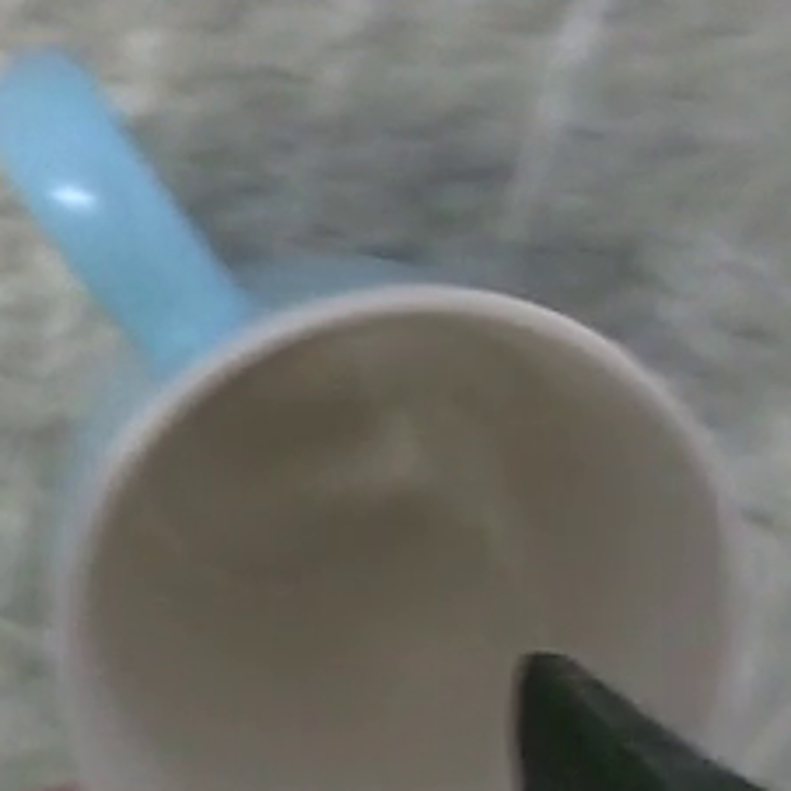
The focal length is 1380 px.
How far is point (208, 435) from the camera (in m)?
0.241
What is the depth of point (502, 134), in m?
0.245
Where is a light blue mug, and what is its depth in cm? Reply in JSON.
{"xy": [365, 481], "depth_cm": 24.5}
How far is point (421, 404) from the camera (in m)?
0.240
